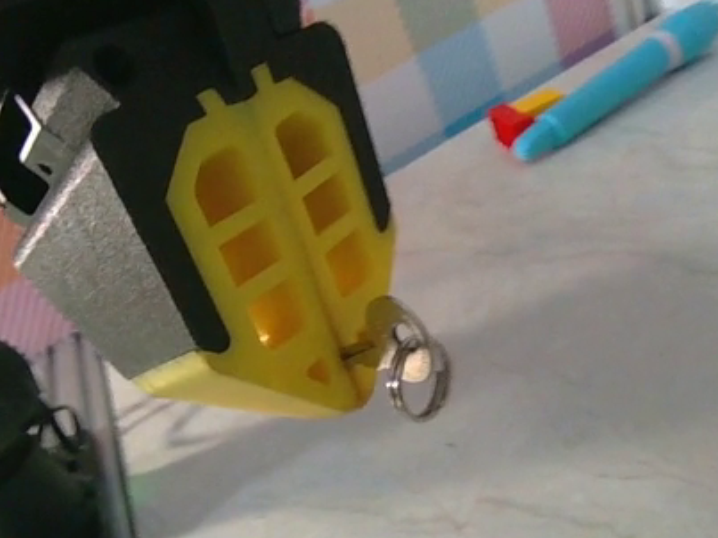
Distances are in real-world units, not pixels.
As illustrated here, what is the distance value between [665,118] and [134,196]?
0.562 meters

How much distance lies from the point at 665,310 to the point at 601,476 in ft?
0.387

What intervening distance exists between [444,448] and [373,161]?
26.0cm

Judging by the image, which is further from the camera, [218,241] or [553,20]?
[553,20]

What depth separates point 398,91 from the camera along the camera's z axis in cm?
77.9

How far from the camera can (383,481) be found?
0.360 metres

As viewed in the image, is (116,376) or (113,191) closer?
(113,191)

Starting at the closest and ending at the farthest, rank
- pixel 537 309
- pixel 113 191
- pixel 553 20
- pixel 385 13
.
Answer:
pixel 113 191 < pixel 537 309 < pixel 385 13 < pixel 553 20

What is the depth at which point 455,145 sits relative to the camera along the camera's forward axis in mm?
715

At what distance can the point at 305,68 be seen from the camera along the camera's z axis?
121 mm

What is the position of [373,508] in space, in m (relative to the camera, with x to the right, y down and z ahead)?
(0.007, 0.122, 0.348)

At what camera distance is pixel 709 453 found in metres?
0.291

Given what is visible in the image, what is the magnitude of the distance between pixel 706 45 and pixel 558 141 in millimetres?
173

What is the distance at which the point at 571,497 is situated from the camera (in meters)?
0.302

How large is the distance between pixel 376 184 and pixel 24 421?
0.332 m

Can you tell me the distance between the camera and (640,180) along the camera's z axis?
1.660 feet

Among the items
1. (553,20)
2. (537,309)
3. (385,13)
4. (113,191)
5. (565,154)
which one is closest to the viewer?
(113,191)

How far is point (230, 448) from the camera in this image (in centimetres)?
44.3

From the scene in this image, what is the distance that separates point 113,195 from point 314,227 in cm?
4.0

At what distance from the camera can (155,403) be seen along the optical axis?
1.745ft

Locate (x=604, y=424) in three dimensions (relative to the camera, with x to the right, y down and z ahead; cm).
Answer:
(11.9, 7.5, 32.9)

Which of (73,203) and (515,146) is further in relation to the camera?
(515,146)

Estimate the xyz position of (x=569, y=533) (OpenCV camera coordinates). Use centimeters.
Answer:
(9.0, 11.3, 28.7)
